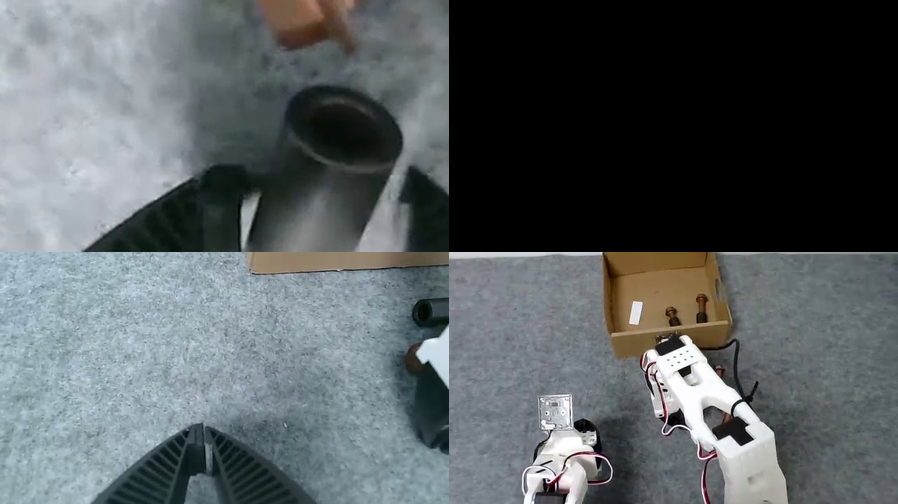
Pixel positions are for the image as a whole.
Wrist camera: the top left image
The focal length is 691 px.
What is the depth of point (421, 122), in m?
0.114
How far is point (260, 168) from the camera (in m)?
0.119
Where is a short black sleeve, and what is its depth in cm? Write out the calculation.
Position in the image: (320, 198)
Opposite edges: (266, 181), (371, 215)
Span in the image = √((371 - 266)² + (215 - 181)²) = 110 px
Physical span ≈ 1.7 cm
Depth = focal length × physical span / span in the image = 691 × 1.7 / 110 = 10.7 cm
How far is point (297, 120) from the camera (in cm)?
10.2
